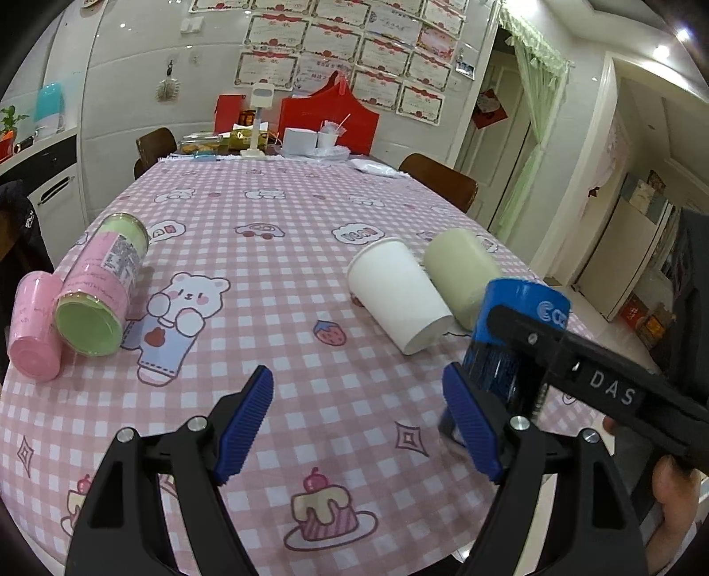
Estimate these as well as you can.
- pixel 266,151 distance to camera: 757 mm.
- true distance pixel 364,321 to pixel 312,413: 109 mm.
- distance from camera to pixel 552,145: 1520 mm.
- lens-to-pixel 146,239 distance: 217 mm.
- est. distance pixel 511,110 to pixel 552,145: 439 mm.
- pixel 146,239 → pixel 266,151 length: 679 mm.
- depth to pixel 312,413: 171 mm.
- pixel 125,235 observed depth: 175 mm.
